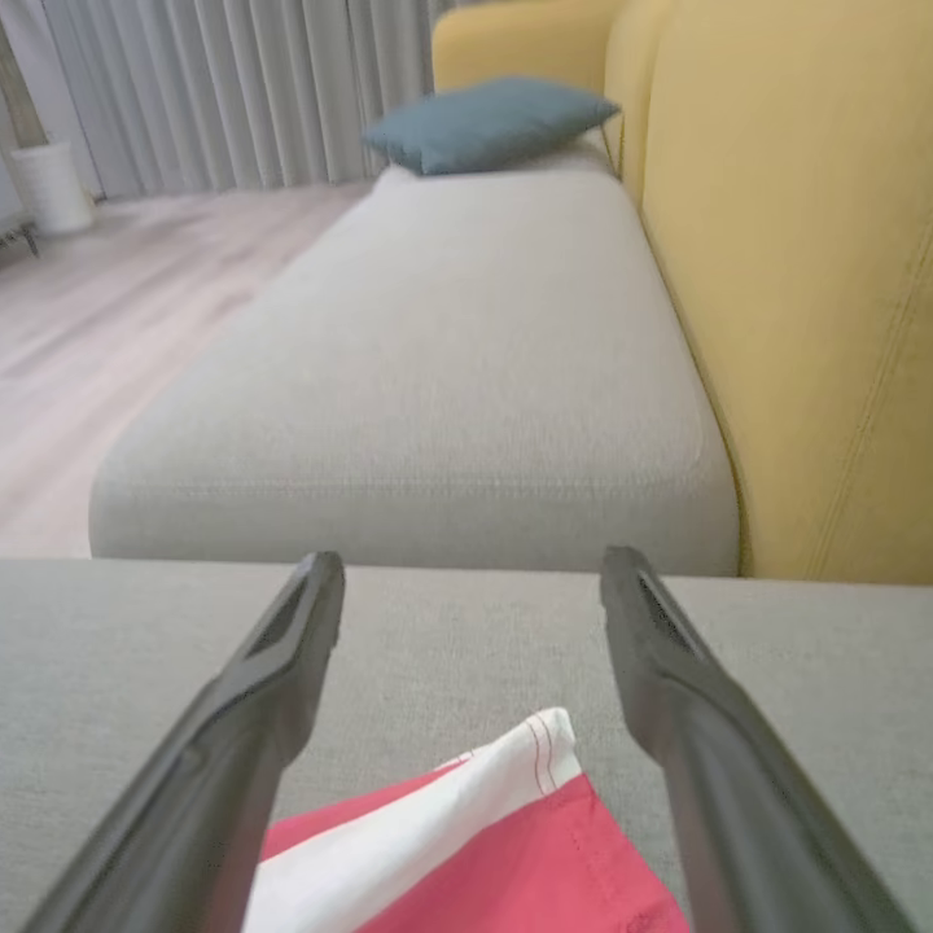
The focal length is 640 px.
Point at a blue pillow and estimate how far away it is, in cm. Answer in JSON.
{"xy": [481, 127], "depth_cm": 135.2}
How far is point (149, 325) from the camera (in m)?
1.818
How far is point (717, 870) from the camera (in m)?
0.064
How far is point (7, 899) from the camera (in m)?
0.218
